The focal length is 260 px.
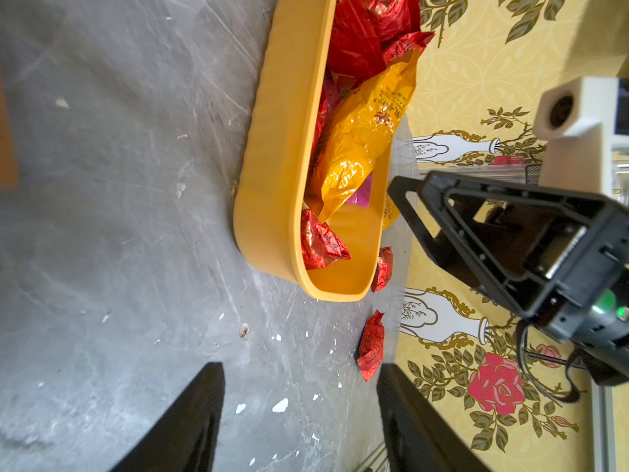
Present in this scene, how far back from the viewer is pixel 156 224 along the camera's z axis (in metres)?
0.138

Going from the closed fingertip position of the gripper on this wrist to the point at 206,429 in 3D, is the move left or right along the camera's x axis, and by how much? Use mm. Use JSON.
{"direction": "left", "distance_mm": 27}

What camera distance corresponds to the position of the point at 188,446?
6.7 centimetres

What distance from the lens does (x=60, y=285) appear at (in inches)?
4.14

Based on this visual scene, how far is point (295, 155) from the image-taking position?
14.7cm

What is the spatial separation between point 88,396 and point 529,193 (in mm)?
245

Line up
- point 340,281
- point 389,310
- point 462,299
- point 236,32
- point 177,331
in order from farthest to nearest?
point 462,299 → point 389,310 → point 340,281 → point 236,32 → point 177,331

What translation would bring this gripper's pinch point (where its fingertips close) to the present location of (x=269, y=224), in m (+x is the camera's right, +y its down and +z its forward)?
(-0.020, -0.055, 0.057)

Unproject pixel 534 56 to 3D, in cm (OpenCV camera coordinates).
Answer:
(41.9, -32.1, 52.4)

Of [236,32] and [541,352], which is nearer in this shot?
[236,32]

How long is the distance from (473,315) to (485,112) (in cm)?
49.7

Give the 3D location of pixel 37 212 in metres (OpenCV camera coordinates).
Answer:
(-0.111, -0.009, 0.097)

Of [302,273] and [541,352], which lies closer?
[302,273]

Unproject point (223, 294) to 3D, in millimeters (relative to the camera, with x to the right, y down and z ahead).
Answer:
(-66, 39, 185)

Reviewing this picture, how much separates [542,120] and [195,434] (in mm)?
270

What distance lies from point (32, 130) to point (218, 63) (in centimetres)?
10.9

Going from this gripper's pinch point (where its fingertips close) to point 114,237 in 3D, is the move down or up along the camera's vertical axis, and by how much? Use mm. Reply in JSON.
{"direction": "up", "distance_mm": 47}

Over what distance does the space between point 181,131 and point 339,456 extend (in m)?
0.474

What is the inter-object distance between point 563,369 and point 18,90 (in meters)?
0.952

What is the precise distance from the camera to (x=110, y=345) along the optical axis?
12.4 cm

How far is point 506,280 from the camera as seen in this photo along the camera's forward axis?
0.508ft

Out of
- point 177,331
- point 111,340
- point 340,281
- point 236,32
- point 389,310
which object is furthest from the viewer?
point 389,310

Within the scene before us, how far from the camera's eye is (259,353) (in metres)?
0.226

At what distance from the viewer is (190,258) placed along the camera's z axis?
159 millimetres

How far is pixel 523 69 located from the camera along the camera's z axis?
55.1 centimetres

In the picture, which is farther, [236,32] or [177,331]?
[236,32]

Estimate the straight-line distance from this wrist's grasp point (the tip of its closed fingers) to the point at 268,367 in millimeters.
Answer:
160
